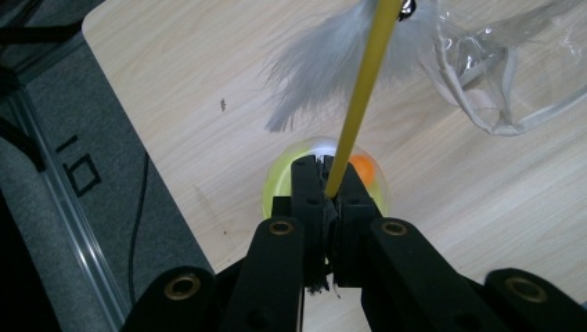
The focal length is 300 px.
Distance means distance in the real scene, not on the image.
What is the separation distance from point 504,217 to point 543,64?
170mm

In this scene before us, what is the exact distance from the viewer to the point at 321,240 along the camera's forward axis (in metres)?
0.089

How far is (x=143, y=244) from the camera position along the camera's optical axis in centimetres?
102.9

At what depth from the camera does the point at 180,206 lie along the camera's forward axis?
35.9 centimetres

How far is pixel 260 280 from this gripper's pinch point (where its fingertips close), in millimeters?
60

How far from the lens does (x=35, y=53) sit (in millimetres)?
1149

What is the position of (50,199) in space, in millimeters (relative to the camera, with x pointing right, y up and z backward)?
(-888, -123, -1089)

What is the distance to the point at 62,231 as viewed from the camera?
1.072 metres

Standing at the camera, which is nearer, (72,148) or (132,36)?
(132,36)

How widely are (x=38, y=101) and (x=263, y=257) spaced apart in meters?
1.473

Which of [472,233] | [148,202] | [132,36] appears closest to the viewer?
[472,233]

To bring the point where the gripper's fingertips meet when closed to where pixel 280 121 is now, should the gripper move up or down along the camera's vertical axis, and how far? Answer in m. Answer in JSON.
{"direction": "up", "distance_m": 0.060}

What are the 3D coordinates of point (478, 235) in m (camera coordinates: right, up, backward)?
(0.193, -0.073, -0.311)

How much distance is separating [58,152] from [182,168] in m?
1.044

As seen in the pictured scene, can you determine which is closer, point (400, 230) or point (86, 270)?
point (400, 230)

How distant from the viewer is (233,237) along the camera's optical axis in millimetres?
347

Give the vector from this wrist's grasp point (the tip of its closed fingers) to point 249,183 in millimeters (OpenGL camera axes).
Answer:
(-60, -12, -237)

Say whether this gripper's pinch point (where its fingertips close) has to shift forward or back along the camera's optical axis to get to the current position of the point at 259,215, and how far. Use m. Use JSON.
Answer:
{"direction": "forward", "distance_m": 0.231}

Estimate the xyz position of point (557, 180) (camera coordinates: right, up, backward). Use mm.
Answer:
(270, -15, -306)

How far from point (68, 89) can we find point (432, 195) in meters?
1.323

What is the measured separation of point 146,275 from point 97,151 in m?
0.481

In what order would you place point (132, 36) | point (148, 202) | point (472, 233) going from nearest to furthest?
point (472, 233)
point (132, 36)
point (148, 202)

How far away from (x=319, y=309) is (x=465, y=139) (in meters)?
0.243

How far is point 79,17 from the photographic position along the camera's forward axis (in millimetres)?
1149

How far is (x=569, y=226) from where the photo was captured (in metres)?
0.300

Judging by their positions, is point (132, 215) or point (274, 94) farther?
point (132, 215)

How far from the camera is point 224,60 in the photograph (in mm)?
369
